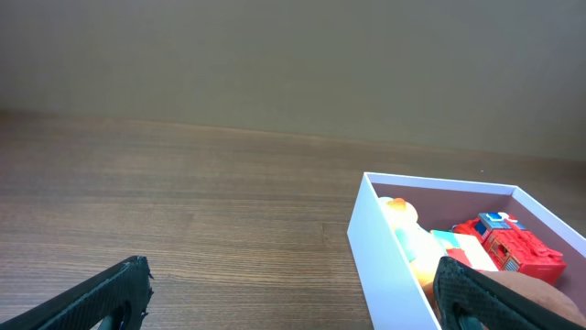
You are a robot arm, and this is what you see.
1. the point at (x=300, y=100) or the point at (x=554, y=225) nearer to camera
the point at (x=554, y=225)
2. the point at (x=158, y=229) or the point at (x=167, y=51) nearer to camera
the point at (x=158, y=229)
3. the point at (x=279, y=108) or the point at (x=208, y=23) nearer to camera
the point at (x=208, y=23)
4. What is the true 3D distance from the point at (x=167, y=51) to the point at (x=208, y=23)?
9.3 cm
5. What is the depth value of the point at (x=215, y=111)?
59.8 cm
